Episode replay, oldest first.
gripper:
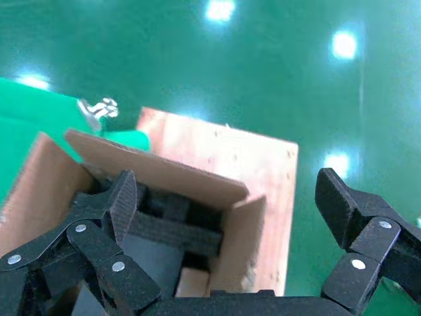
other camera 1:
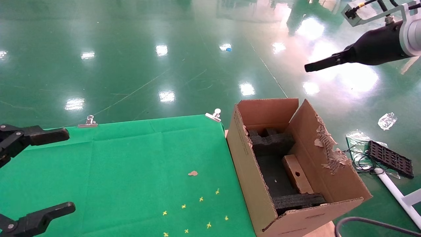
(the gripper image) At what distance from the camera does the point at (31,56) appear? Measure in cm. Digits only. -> 54.5
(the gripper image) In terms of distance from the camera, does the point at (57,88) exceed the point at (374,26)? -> No
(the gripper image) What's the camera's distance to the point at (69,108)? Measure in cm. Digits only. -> 52.8
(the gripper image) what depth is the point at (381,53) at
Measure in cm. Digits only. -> 65.6
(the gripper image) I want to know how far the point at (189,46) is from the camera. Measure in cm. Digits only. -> 59.4
